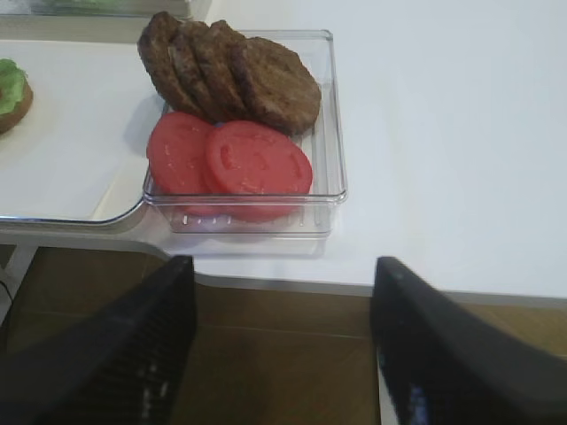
gripper needs to line up with the red tomato disc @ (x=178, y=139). which way should it move sideways, left or right?
Answer:
left
Does a forward move of 200 millimetres leave the gripper's fingertips short of the brown patty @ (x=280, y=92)?
Answer:
yes
Moving the red tomato disc toward the brown patty: is that a move to the left or to the right in this view?
Answer:
right
fingertips past the red tomato disc after moving the gripper 400 millimetres forward?
Answer:
yes
